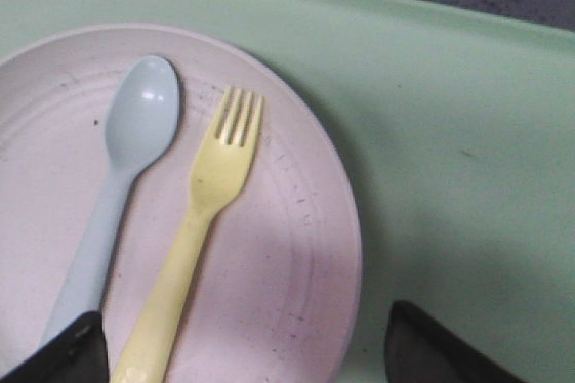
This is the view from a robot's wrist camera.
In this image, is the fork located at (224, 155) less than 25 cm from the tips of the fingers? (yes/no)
yes
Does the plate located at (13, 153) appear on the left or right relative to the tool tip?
left
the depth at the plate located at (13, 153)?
roughly 23.5 cm
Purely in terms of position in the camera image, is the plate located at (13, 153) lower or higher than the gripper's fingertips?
higher
